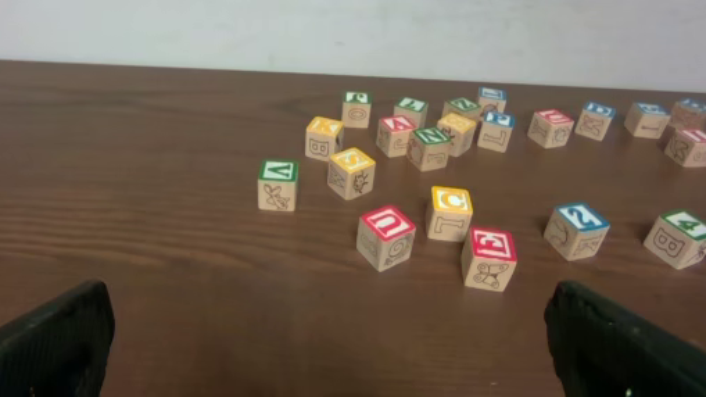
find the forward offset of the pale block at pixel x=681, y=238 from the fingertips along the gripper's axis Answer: ~20.0 cm
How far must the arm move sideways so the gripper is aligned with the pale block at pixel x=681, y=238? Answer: Right: 26.6 cm
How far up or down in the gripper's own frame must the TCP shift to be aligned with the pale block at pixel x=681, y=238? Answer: Down: 13.5 cm
